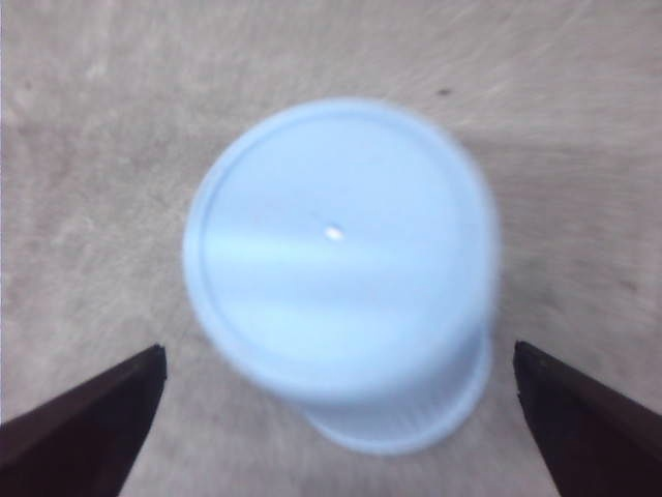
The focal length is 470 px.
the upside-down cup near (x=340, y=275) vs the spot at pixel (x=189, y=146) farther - The spot at pixel (x=189, y=146)
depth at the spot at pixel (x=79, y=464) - 3.1 inches
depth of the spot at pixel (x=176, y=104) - 9.4 inches
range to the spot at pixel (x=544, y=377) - 4.0 inches
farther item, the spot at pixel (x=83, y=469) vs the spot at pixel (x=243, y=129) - The spot at pixel (x=243, y=129)
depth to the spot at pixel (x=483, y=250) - 3.1 inches
